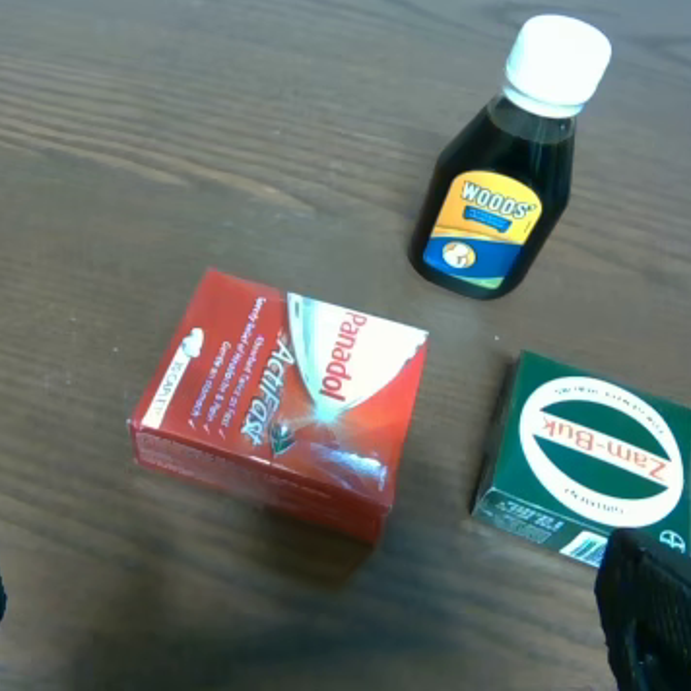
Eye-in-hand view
<question>Taking the bottle as reference, does the red box near x=272, y=412 lie to the right or left of it in the picture? Format: JSON</question>
<answer>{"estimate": "left"}</answer>
<question>With respect to the red box near x=272, y=412, is the smooth white cap near x=561, y=49 on the right or the left as seen in the photo? Format: JSON</question>
<answer>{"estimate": "right"}</answer>
<question>Which sideways direction should the gripper take to stay clear of the green Zam-Buk box near x=587, y=474? Format: JSON</question>
<answer>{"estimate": "left"}</answer>
<question>From the smooth white cap near x=561, y=49, is the green Zam-Buk box near x=587, y=474 down or up in the frame? Format: JSON</question>
<answer>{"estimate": "down"}</answer>
